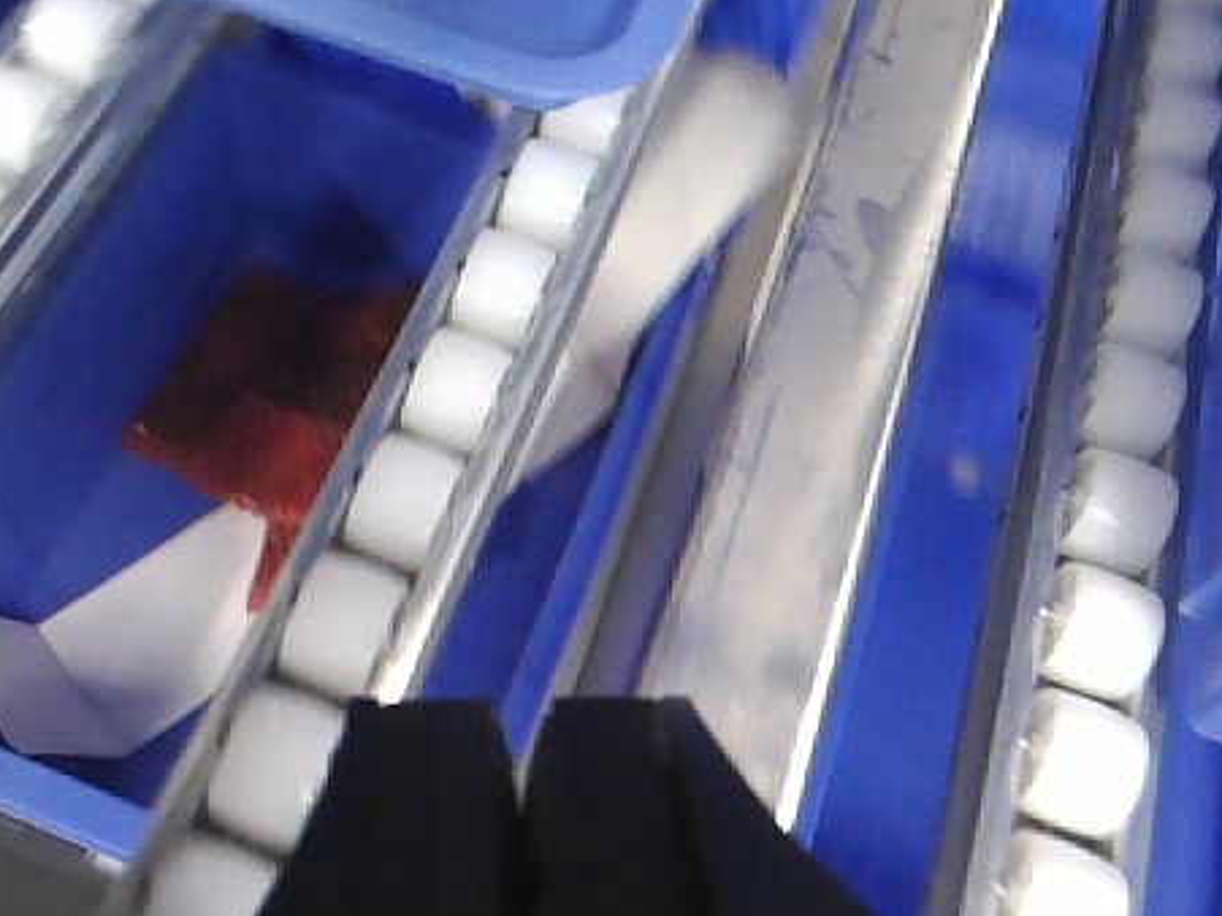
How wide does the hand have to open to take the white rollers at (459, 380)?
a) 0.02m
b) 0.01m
a)
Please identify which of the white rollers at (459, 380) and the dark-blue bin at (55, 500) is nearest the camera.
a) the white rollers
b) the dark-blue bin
a)
